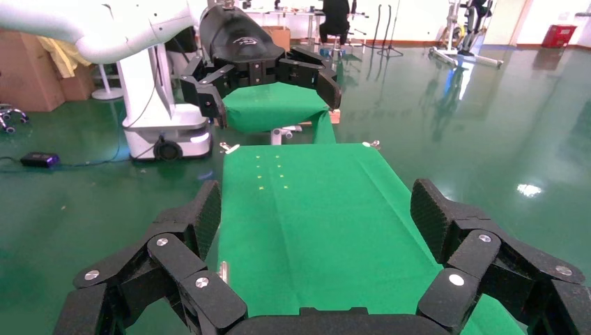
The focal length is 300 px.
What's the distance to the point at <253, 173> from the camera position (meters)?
1.033 m
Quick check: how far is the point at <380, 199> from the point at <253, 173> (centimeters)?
42.5 cm
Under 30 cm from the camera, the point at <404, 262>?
no
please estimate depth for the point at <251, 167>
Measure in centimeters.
106.7 cm
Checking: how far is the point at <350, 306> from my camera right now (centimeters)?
61.6 cm
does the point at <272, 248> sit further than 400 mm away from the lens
yes
